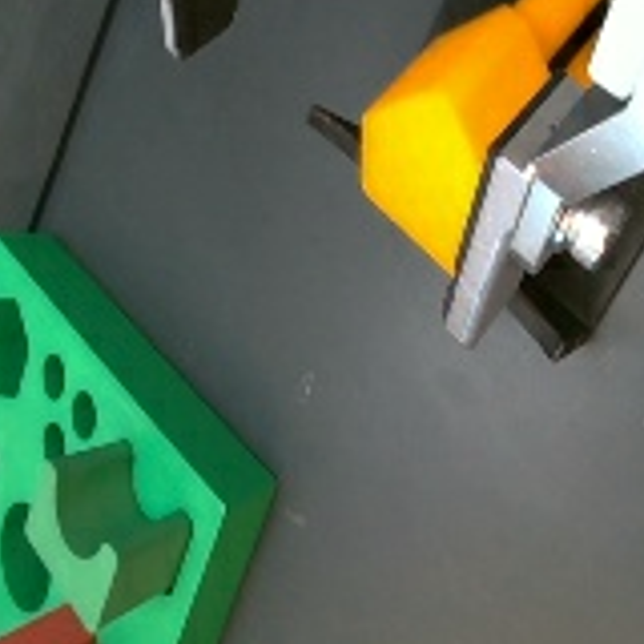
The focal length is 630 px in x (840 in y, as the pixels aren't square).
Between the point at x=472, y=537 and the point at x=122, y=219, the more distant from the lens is the point at x=122, y=219.
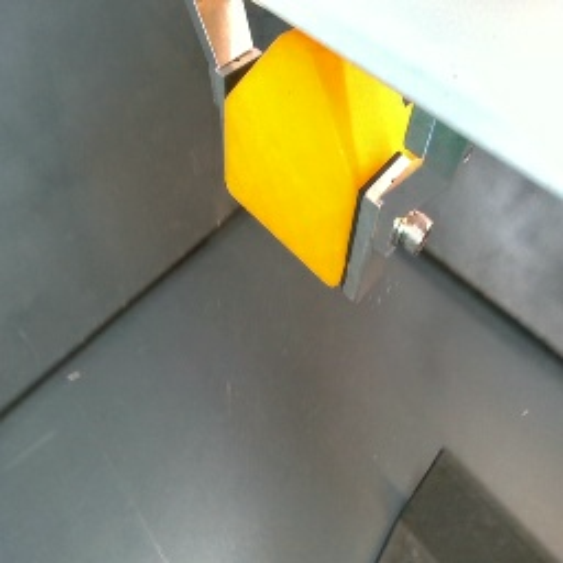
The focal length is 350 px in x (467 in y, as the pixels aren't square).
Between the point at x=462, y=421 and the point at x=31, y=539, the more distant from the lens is the point at x=462, y=421.
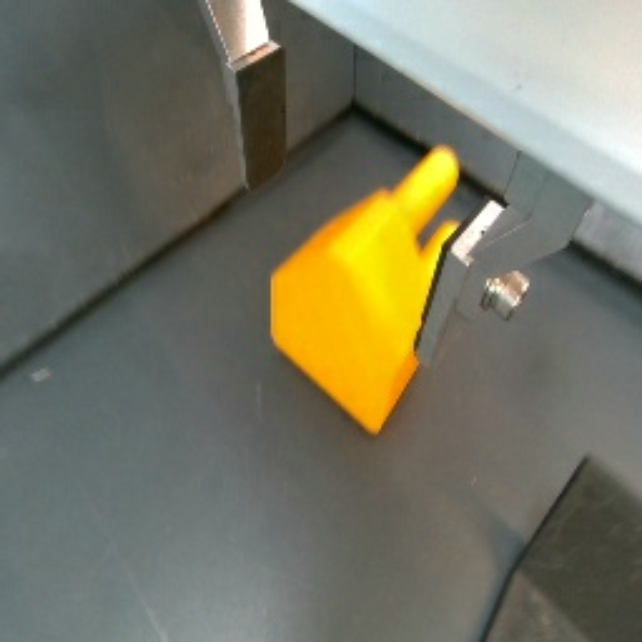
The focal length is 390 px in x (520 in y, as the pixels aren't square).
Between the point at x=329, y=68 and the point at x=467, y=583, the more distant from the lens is the point at x=329, y=68.
